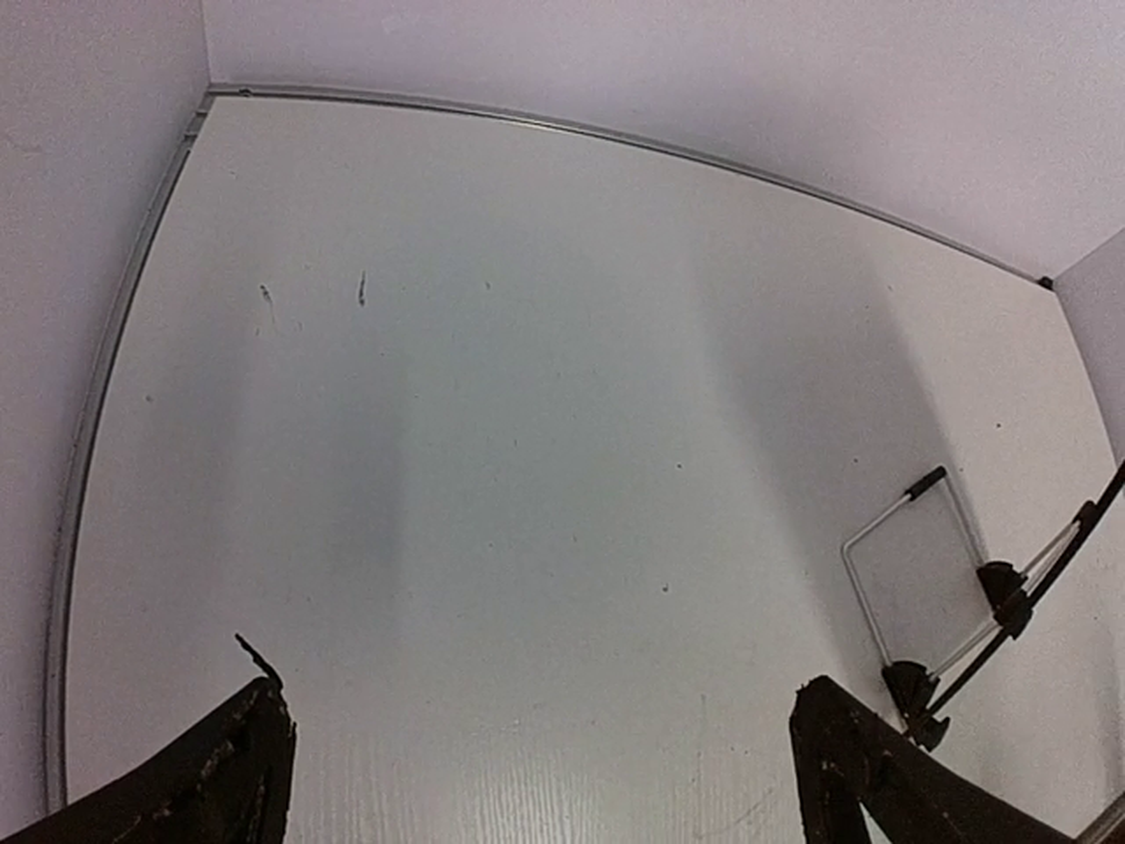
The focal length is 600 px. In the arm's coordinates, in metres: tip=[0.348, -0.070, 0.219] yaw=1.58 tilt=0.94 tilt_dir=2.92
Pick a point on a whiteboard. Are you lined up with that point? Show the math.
Whiteboard: pixel (510, 421)
Spot straight below the gripper: (424, 690)
Gap right in the picture ≈ 0.041 m
Gap up in the picture ≈ 0.158 m
Picture right, in the arm's axes = (cos(yaw), sin(yaw)) = (cos(1.58), sin(1.58)) = (-0.009, 1.000)
Picture up, in the arm's axes = (-sin(yaw), cos(yaw)) = (-1.000, -0.009)
Move = gap right × picture right + gap up × picture up = 0.041 × (-0.009, 1.000) + 0.158 × (-1.000, -0.009) = (-0.158, 0.040) m
New position = tip + move = (0.348, -0.070) + (-0.158, 0.040) = (0.190, -0.030) m
Distance to move = √((-0.158)² + 0.040²) = 0.163 m
Lined up (within 0.02 m)? 0.163 ≥ 0.02, so no
